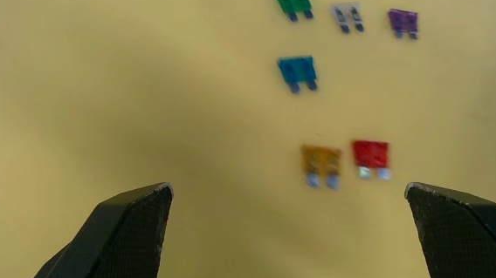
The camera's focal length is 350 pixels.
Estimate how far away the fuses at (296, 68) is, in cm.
19.1
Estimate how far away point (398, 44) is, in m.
0.200
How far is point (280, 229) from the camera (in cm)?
13.9
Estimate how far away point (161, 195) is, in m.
0.094
